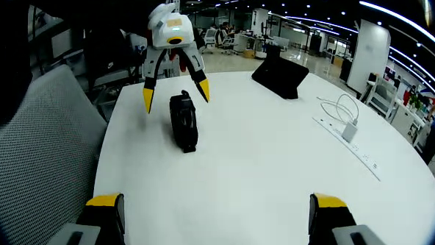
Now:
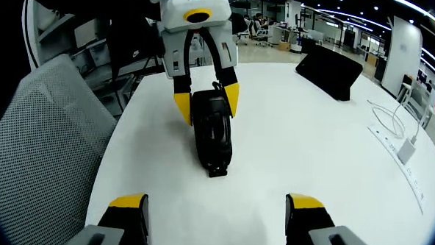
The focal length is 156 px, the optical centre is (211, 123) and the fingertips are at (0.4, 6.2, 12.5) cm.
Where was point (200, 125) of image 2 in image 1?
[176, 117]
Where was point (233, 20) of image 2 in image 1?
[196, 40]
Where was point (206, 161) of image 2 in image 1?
[182, 142]
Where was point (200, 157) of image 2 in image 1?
[178, 140]
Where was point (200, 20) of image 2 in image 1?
[176, 43]
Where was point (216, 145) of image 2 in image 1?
[187, 130]
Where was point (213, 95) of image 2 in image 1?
[183, 97]
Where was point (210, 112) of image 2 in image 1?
[182, 107]
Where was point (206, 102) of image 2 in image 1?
[180, 102]
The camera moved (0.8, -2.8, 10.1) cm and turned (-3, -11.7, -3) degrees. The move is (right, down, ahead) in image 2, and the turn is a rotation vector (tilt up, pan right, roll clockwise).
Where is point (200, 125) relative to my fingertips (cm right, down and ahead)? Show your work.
Same point in image 1: (176, 117)
Lens distortion: small
With the camera's turn undone = (176, 117) rotated by (3, 11.7, 3) degrees = (209, 108)
Disparity in y = 108 − 125 = -17 px
Pixels from centre = 108 − 123 = -15 px
Depth = (focal length × move down − pixels from centre × move ahead) / disparity = (156 × (-2.8) − (-15) × 10.1) / (-17) = (-436.8 − (-151.5)) / (-17) = -285.3 / (-17) = 16.8 cm
Right of the camera = (x − centre x) × depth / focal length = (200 − 211) × 16.8 / 156 = -1.2 cm
Down from the camera = (y − centre y) × depth / focal length = (125 − 123) × 16.8 / 156 = 0.2 cm
From the fingertips = (right, down, depth) − fingertips = (-1.2, 0.2, 16.8) − (0.4, 6.2, 12.5) = (-1.6, -6.0, 4.3) cm
If I closed now, would that point be between the fingertips? no
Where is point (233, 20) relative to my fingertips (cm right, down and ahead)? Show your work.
Same point in image 1: (196, 40)
Lens distortion: too large to triangulate
Depth by eye ≈ 18.3 cm
Right of the camera ≈ 3.0 cm
Down from the camera ≈ -14.4 cm
From the fingertips = (right, down, depth) − fingertips = (3.0, -14.4, 18.3) − (0.4, 6.2, 12.5) = (2.6, -20.6, 5.8) cm
If I closed now, would that point be between the fingertips? no
